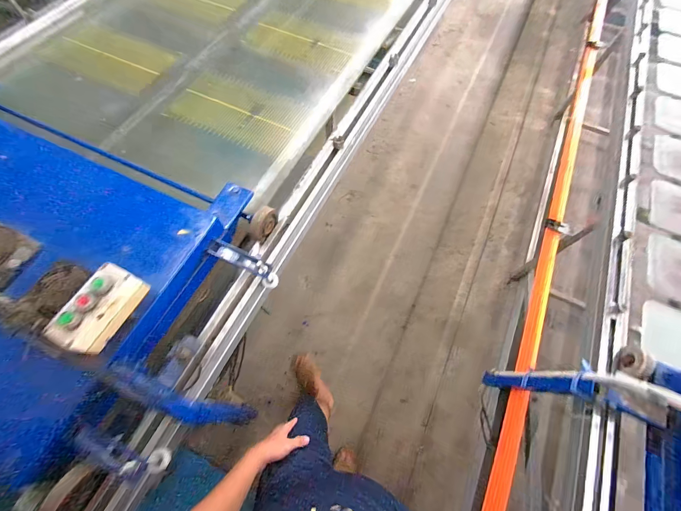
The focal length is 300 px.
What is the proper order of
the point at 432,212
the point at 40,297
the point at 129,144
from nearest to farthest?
the point at 40,297
the point at 129,144
the point at 432,212

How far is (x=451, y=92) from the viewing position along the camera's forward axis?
2.153m

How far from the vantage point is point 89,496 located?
0.561 metres

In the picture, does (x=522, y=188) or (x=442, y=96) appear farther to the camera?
(x=442, y=96)

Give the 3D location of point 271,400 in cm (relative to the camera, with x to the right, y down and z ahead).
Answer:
(-30.5, 64.0, 131.1)

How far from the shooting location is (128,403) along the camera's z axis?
0.643 meters

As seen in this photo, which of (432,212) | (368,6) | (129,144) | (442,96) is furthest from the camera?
(442,96)

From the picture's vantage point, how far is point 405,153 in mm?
1954

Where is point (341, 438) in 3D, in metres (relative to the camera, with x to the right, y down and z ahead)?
(0.005, 0.782, 1.265)

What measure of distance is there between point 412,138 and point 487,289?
1112 millimetres

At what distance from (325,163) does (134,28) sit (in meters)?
1.084

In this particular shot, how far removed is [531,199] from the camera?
1833 millimetres

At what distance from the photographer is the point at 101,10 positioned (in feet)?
3.829

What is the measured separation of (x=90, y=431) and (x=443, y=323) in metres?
1.335

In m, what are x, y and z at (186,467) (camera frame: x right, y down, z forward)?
(-0.354, 0.486, 0.679)

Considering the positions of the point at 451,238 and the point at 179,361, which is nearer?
the point at 179,361

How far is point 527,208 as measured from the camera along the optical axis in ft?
5.982

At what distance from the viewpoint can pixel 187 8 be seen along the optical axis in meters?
1.382

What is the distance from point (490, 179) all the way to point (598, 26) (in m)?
1.117

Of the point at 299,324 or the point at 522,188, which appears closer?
the point at 299,324

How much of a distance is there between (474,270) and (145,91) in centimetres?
163.6

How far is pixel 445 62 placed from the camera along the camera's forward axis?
2.297m

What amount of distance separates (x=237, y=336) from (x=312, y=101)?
2.759 feet
